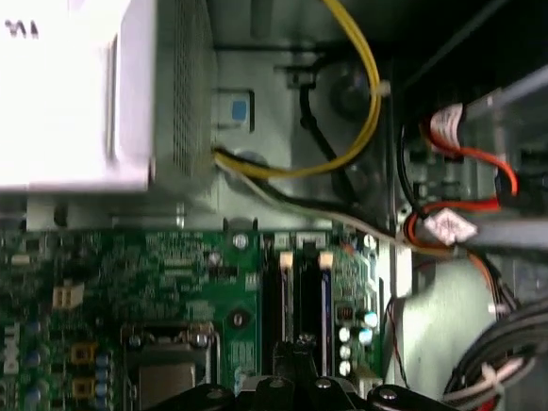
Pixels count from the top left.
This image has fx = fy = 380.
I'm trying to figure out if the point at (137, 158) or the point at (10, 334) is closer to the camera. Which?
the point at (137, 158)

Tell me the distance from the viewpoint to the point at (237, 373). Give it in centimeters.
20.4 centimeters

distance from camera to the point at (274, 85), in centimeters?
22.6 centimeters

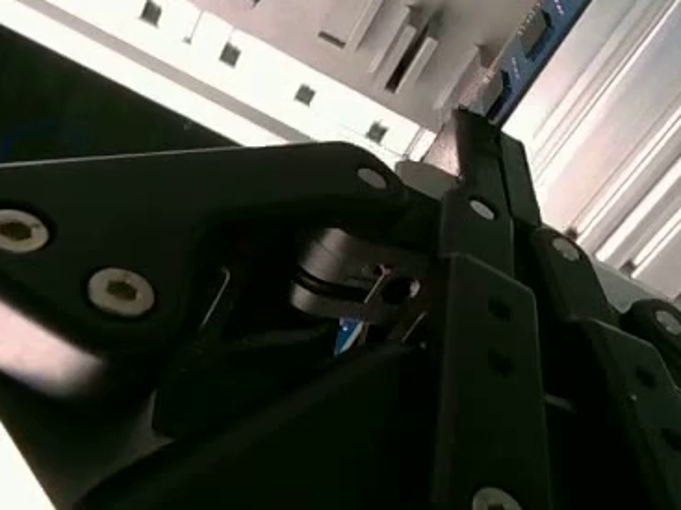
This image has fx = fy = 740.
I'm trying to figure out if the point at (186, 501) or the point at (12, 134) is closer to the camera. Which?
the point at (186, 501)

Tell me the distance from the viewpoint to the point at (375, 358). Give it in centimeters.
8.9 centimeters

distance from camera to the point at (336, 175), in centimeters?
11.2 centimeters

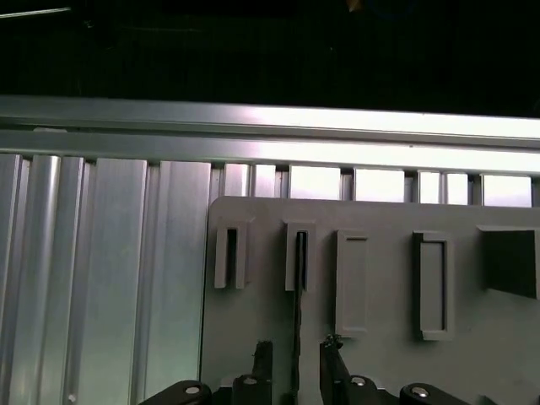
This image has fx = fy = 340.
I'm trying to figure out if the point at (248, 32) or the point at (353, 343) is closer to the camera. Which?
the point at (353, 343)

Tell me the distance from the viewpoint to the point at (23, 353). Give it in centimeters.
19.4 centimeters

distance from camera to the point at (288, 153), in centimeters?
20.3 centimeters

